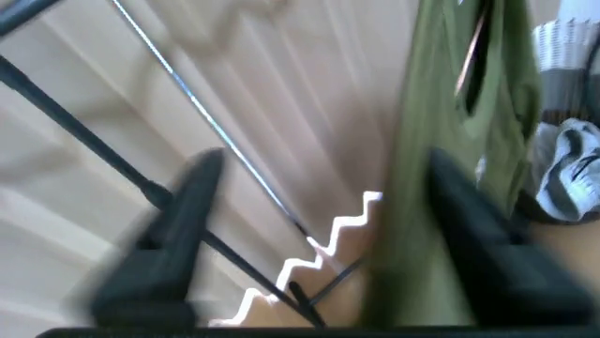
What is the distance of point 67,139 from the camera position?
1.988 ft

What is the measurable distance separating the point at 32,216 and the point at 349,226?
0.979 m

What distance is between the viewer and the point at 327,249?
1201 mm

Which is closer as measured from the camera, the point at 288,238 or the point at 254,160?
the point at 254,160

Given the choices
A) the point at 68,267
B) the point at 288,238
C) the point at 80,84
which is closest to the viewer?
the point at 80,84

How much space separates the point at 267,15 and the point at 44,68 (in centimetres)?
42.0

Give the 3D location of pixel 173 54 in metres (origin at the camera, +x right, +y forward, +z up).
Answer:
(-0.231, 0.582, 0.212)

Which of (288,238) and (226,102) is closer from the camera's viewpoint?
(226,102)

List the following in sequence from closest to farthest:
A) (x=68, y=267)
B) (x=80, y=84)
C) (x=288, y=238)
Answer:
(x=80, y=84), (x=68, y=267), (x=288, y=238)

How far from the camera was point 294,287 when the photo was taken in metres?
1.164

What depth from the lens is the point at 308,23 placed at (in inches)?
28.39

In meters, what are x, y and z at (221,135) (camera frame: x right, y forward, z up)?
(-0.173, 0.718, 0.073)

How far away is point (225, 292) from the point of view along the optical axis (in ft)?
3.608

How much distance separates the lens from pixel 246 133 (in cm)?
75.9

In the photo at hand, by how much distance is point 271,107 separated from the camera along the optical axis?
0.783m

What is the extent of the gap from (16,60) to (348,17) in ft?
2.189

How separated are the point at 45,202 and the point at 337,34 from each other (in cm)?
74.8

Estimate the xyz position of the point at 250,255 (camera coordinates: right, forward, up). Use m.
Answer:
(-0.152, 1.034, -0.299)

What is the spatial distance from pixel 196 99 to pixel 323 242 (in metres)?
0.759

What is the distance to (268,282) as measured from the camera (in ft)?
2.511

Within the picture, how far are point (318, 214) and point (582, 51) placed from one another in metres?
0.930

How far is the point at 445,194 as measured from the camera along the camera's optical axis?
0.465 feet
